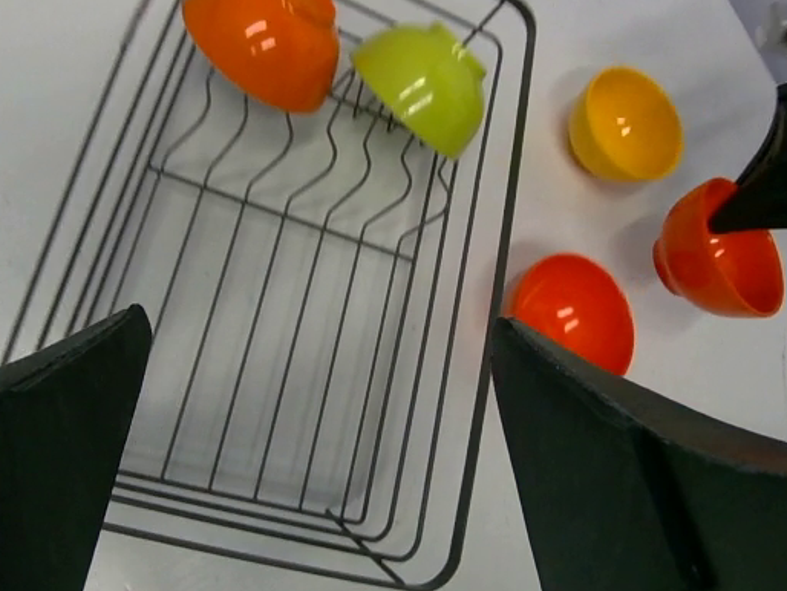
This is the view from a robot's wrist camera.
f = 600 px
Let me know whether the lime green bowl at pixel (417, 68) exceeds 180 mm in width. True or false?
false

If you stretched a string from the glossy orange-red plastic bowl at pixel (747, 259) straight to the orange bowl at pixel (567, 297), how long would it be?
140 mm

